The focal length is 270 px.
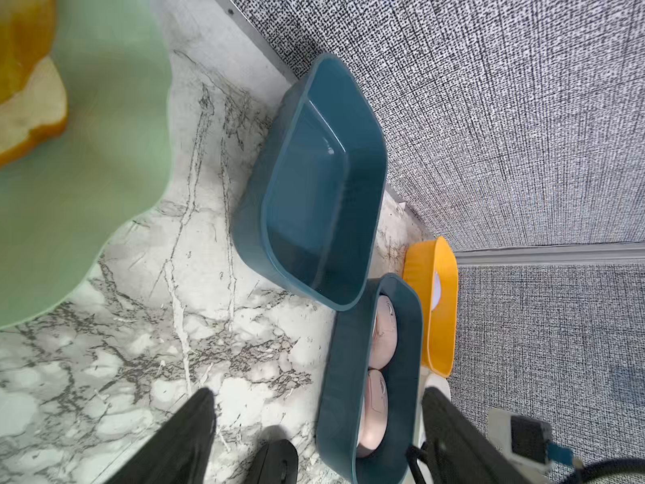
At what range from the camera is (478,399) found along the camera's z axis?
0.719 meters

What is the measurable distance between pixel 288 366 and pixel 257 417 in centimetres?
5.5

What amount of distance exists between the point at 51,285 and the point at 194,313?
10.9 cm

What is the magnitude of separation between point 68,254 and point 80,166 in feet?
0.195

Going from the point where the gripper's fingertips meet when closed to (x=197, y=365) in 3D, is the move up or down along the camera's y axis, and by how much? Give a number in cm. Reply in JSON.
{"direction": "down", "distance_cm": 4.3}

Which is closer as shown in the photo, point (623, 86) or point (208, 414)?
point (208, 414)

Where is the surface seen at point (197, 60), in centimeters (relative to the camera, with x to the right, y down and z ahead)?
(-11.0, -14.9, 23.6)

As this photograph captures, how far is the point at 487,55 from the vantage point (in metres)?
0.323

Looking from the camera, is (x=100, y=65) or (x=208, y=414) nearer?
(x=208, y=414)

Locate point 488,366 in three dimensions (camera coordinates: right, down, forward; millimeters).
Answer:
(439, 311, 730)

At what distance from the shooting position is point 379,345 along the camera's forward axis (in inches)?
15.43

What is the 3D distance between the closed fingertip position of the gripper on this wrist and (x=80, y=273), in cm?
11.8

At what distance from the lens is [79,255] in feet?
0.406

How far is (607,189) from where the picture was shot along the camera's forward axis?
1.626ft

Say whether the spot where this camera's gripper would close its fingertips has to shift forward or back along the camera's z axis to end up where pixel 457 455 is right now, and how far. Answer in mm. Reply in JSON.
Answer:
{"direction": "back", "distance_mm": 25}

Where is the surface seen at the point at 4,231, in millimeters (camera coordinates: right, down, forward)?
(-162, -5, 131)

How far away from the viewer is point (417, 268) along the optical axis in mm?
512

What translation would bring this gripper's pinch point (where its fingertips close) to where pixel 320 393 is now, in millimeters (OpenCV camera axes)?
(0, 124, 238)

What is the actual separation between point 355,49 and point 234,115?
17.7 centimetres

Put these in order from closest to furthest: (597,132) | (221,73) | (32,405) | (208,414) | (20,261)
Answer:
(208,414), (20,261), (32,405), (221,73), (597,132)

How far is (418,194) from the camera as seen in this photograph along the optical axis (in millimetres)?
585

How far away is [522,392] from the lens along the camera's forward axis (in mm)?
675

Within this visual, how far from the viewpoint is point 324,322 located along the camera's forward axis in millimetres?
348

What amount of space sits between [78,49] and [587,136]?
1.883 ft

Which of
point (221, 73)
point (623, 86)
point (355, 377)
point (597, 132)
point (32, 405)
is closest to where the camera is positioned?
point (32, 405)

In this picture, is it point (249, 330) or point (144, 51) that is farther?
point (249, 330)

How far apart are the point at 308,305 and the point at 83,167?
0.240m
